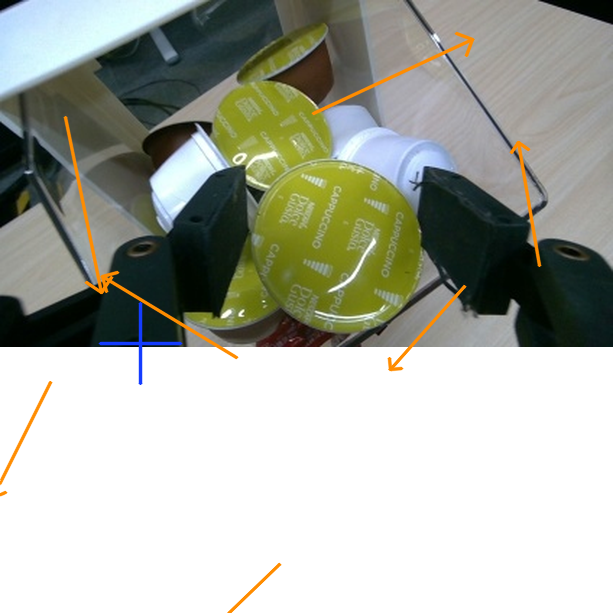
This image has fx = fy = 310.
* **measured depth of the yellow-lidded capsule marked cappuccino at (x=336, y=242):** 9 cm
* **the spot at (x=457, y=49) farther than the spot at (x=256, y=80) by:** 27 cm
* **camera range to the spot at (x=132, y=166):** 17 cm
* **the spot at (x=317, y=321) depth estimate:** 8 cm
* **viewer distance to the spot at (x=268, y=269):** 8 cm
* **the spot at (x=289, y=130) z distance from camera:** 14 cm
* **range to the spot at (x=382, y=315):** 9 cm
